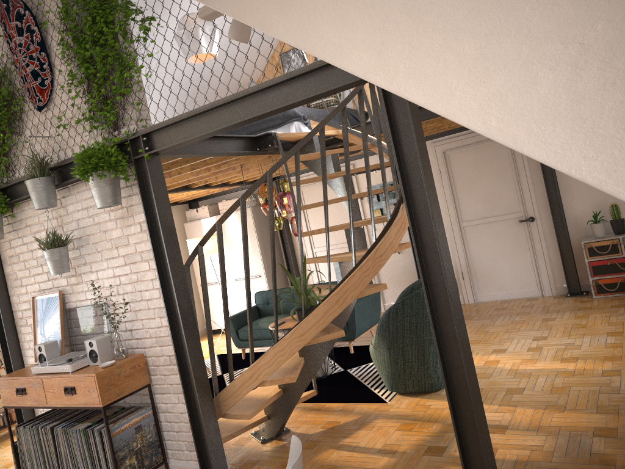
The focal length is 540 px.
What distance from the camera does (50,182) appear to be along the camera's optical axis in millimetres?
4190

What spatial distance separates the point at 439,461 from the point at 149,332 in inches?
87.5

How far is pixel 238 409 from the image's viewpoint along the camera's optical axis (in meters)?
3.96

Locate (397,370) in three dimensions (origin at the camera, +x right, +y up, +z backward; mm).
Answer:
(720, -1352, -4604)

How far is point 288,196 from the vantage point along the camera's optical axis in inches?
231

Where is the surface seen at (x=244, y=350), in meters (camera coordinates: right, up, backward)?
(-0.91, -1.85, -7.21)

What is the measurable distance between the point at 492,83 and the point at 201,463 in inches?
146

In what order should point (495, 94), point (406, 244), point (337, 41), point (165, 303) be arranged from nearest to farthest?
point (495, 94) → point (337, 41) → point (165, 303) → point (406, 244)

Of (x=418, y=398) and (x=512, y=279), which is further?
(x=512, y=279)

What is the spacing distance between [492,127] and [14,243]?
496cm

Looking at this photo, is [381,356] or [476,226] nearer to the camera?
[381,356]

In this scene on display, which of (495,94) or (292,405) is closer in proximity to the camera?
(495,94)

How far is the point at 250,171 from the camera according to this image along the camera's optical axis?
6704 mm

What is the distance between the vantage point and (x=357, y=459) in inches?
146

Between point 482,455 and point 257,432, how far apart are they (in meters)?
2.28

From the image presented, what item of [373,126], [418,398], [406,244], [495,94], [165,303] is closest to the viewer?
[495,94]

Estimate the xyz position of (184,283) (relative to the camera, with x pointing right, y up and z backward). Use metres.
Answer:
(-0.90, -0.51, -3.80)

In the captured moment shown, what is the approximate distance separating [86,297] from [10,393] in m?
0.93

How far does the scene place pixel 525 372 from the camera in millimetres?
4599

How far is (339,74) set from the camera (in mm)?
2964

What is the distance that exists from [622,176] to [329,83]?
7.79 ft

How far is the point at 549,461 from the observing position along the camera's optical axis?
125 inches

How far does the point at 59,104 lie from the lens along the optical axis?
14.0 feet
